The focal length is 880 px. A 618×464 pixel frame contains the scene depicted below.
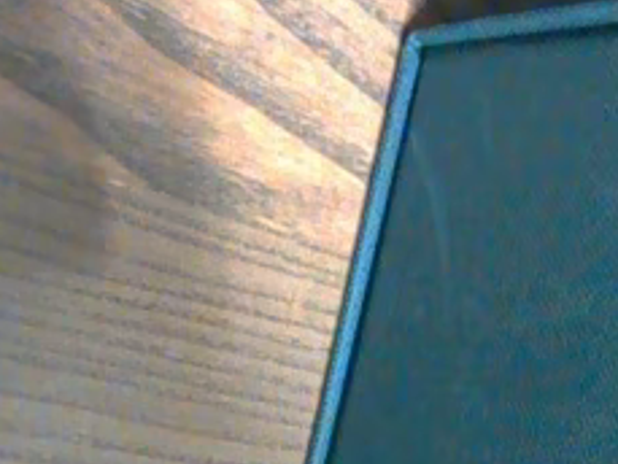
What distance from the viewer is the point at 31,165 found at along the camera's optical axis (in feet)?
0.407

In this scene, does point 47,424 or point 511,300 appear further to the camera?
point 511,300

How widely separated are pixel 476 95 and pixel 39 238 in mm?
86

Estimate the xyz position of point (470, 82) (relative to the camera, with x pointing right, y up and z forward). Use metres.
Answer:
(0.028, 0.027, 0.171)

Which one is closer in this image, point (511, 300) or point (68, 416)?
point (68, 416)

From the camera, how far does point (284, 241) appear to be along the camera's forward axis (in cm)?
16.2

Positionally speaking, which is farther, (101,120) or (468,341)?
(468,341)

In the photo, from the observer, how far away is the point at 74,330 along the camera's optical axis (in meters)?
0.131

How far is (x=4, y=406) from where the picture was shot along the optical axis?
123mm

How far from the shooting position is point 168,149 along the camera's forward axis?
142 millimetres

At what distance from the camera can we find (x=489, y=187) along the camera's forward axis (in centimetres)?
16.3

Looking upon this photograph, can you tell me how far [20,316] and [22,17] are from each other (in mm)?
43

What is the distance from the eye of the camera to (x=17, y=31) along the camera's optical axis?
0.398 ft

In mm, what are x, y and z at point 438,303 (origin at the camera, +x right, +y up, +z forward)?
(22, -13, 164)

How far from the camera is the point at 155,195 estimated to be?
140mm

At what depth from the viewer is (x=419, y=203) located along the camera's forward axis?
0.172m

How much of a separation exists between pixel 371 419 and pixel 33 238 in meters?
0.075

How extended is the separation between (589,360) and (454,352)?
2.4 centimetres

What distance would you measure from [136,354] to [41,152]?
0.036m

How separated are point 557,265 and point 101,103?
7.8 cm

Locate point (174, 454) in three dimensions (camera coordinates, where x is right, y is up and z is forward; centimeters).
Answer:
(-2.3, -3.8, 14.7)
